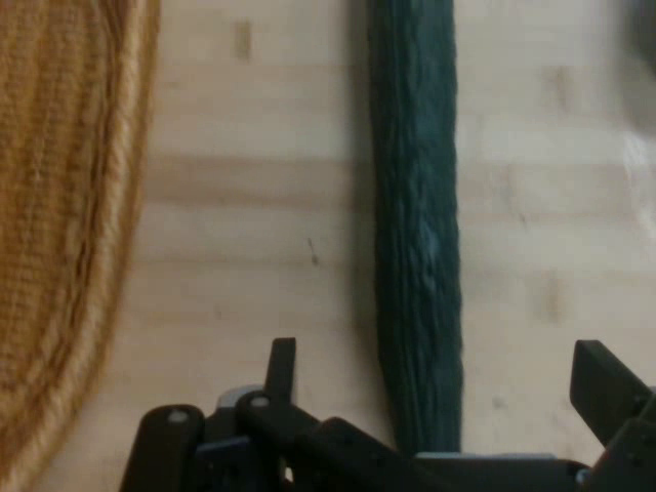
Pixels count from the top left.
[INFO] distance between the point at 40,359 and the point at 311,315 (meters): 0.114
[INFO] depth at the point at 80,157 (meters): 0.279
[INFO] the point at 297,337 depth (meters): 0.271
[INFO] the point at 481,212 distance to camera (meters): 0.280
[INFO] estimated depth of the point at 40,359 (meters): 0.261
[INFO] range to the point at 175,204 (meters): 0.287
[INFO] the point at 483,154 range from camera (meters): 0.285
